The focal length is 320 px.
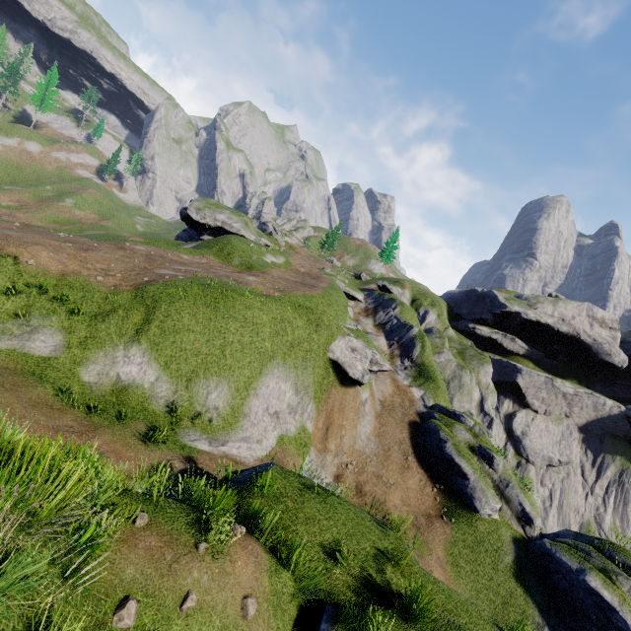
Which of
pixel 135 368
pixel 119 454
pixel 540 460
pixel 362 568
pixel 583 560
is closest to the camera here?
pixel 362 568

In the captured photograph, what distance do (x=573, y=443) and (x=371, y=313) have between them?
34.7 metres

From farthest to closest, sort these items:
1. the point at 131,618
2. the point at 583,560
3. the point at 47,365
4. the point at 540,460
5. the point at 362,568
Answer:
the point at 540,460, the point at 583,560, the point at 47,365, the point at 362,568, the point at 131,618

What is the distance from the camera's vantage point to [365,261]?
257ft

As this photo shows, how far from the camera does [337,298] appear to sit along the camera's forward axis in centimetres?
3152

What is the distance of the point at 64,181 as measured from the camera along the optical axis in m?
71.1

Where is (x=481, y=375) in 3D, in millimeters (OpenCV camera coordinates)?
(22560, 8100, 42844)

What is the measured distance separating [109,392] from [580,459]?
59288mm

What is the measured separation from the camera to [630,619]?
13477mm

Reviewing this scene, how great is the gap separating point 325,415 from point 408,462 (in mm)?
6510

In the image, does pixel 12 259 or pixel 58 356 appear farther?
pixel 12 259

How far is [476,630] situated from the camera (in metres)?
7.29

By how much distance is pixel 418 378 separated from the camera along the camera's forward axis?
29109mm

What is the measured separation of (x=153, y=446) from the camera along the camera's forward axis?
462 inches

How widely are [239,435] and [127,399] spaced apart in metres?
5.20

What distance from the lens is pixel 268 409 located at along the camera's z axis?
17016 mm

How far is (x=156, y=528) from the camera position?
577 centimetres

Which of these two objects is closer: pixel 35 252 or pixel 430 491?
pixel 35 252

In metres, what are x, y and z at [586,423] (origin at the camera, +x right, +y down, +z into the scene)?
(40.18, 16.03, 46.84)

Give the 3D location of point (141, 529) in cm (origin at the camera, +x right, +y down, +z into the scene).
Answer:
(-311, 383, 563)

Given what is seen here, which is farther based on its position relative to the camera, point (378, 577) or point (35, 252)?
point (35, 252)

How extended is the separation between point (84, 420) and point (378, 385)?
65.8 ft

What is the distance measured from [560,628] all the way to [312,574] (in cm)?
1610
